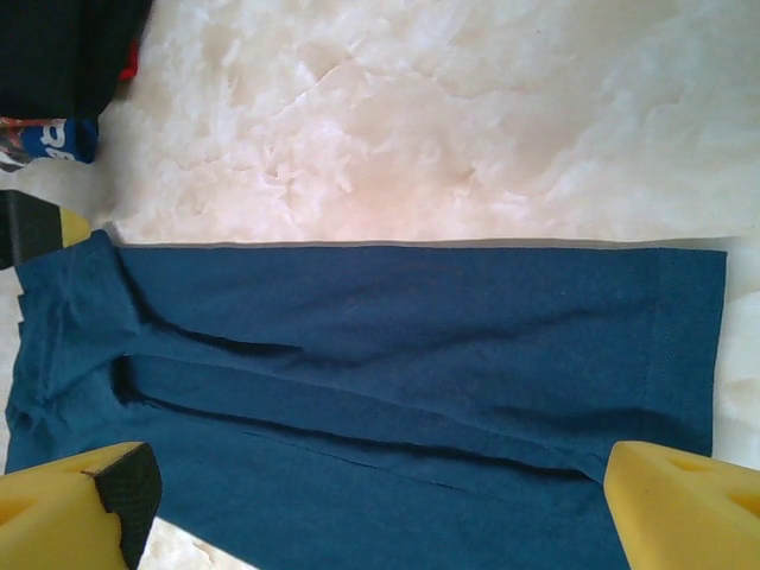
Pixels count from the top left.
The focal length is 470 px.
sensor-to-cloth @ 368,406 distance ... 0.29 meters
